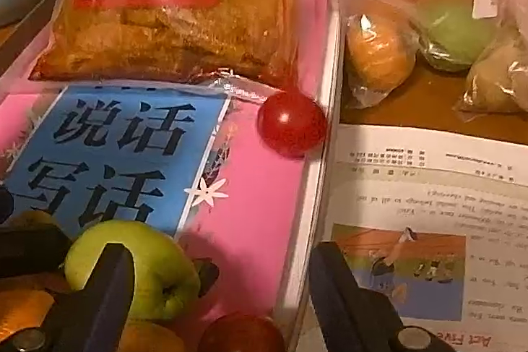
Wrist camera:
[request] When you look at this photo, can you tell me which of the two, the apple or the tomato, is positioned farther away from the camera that took it? Tell me briefly.
[reply] The tomato.
[request] How broad is the tomato? Round it. Tell me briefly.
[reply] About 3cm, judging by the image.
